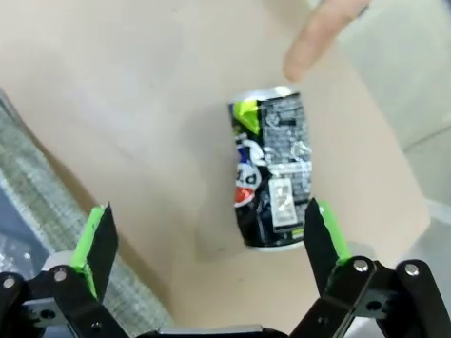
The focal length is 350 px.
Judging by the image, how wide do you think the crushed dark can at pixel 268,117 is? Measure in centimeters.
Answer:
about 5.3 cm
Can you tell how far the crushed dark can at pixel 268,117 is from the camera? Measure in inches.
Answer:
about 8.8 in
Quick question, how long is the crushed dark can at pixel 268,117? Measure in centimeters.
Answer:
about 10.7 cm
